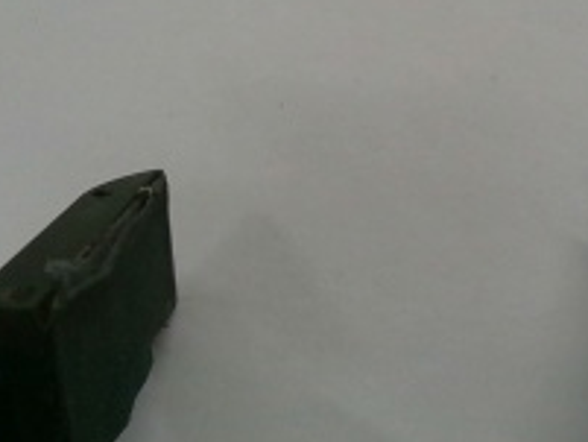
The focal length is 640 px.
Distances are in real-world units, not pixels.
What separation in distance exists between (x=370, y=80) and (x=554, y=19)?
4.8 centimetres

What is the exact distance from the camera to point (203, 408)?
0.100 m

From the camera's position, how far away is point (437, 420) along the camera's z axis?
0.314ft

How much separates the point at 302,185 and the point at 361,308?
1.07 inches

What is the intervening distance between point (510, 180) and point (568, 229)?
1.4cm

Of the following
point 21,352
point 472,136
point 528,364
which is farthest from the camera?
point 472,136

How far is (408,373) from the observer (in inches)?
3.92

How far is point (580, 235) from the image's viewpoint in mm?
110

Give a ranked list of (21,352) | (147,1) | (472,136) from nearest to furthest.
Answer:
(21,352) → (472,136) → (147,1)

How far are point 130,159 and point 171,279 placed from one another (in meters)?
0.032

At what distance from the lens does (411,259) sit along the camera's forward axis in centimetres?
11.0

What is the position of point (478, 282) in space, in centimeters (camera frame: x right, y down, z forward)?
(3.2, 1.0, 10.7)

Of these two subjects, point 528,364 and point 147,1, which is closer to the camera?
point 528,364

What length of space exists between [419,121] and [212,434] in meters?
0.070

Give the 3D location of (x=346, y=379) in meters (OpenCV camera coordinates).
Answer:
(0.008, 0.024, 0.100)

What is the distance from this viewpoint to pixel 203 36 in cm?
14.6

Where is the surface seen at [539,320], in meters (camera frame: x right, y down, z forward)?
(0.040, 0.016, 0.102)

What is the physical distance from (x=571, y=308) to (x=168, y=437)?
0.219 feet

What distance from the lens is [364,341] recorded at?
0.338 feet

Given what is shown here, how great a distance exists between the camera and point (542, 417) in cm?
9.4

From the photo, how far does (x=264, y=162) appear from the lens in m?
0.124

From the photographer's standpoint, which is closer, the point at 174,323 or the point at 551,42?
the point at 174,323

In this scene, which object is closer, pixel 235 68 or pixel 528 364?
pixel 528 364
